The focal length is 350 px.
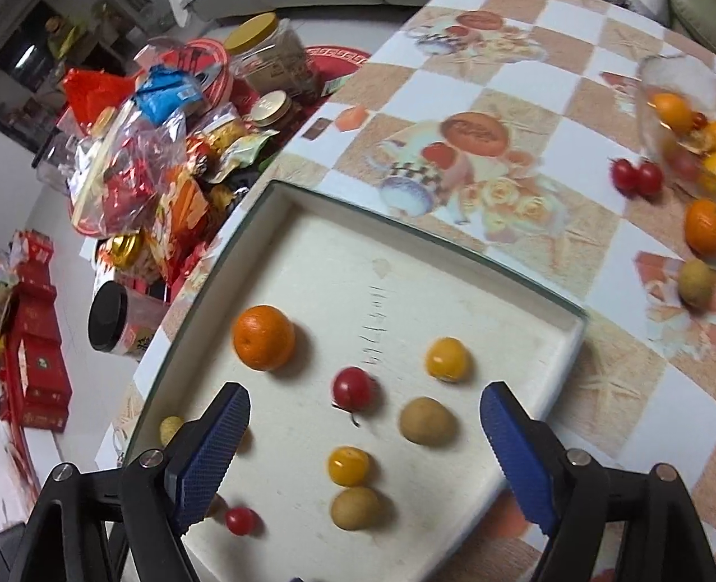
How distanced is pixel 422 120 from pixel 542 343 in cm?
18.1

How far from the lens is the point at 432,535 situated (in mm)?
150

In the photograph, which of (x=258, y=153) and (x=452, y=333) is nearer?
(x=452, y=333)

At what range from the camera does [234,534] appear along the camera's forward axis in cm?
18.5

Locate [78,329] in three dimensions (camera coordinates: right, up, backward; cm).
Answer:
(-148.5, -19.5, -137.5)

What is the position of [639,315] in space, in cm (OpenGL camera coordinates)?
(15.9, -1.3, -14.6)

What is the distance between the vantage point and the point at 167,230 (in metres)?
0.45

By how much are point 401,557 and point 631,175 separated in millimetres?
266

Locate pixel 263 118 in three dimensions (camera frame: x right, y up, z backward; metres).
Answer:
(-0.156, 0.285, -0.502)

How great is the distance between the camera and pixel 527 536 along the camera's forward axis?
0.13m

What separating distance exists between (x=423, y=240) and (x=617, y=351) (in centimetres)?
12.7

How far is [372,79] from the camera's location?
27.2 cm

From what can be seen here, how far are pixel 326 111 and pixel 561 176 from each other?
0.666ft

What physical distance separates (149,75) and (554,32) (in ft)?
2.30

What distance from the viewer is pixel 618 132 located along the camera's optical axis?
0.584 ft

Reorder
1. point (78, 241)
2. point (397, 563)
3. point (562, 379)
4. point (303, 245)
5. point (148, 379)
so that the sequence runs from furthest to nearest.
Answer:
point (78, 241), point (148, 379), point (303, 245), point (397, 563), point (562, 379)

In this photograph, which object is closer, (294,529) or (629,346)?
(629,346)

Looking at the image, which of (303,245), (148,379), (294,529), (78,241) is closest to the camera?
(294,529)

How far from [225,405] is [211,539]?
0.622 ft

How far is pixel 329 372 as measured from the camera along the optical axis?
0.651 ft

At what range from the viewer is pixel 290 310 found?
0.22 metres

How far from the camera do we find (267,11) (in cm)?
155.5

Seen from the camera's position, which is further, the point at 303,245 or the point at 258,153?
the point at 258,153
